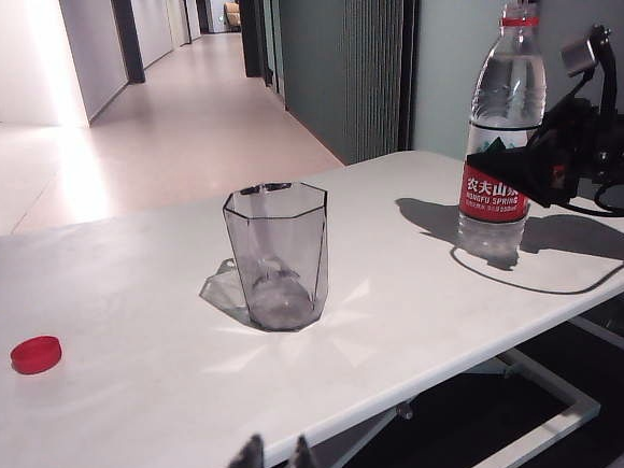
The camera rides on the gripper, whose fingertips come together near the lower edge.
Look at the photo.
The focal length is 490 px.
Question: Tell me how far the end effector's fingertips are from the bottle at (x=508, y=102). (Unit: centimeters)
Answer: approx. 41.8 centimeters

